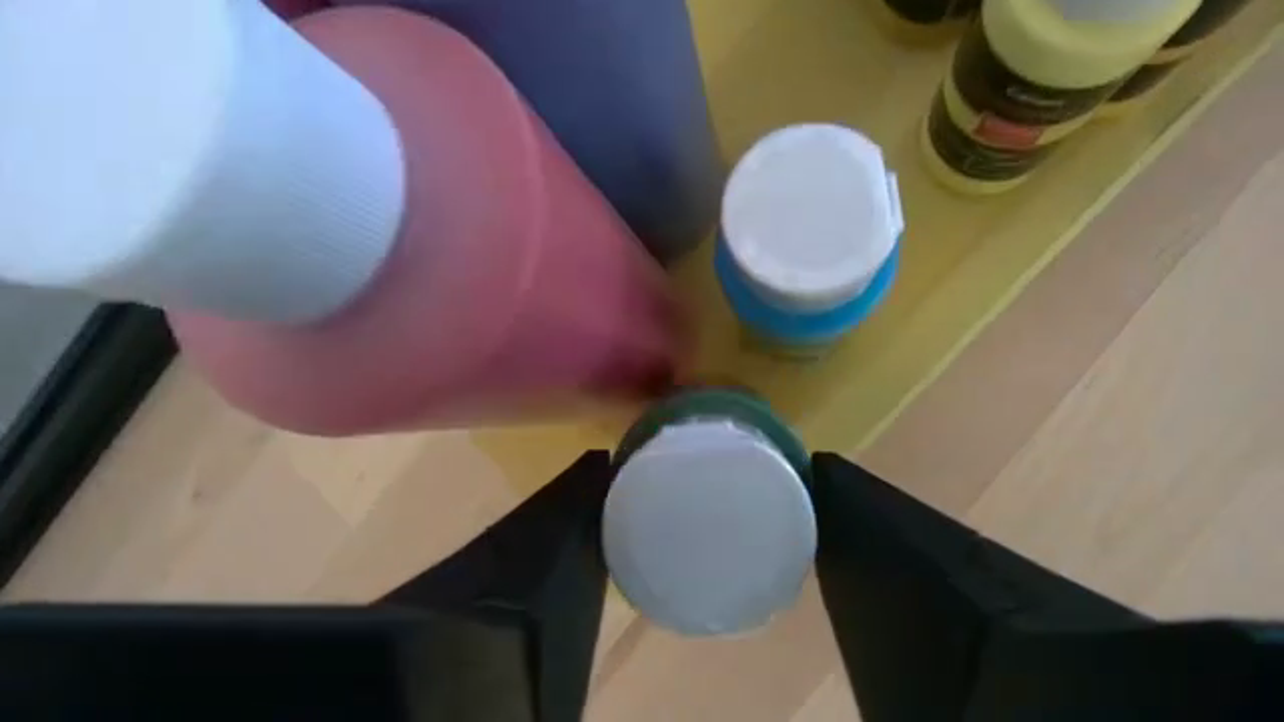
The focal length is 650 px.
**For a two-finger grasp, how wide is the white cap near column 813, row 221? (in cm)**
I'd say 3 cm.

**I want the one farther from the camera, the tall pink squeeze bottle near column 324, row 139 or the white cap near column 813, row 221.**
The white cap is more distant.

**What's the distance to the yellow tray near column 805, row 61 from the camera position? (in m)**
That's 0.20 m.

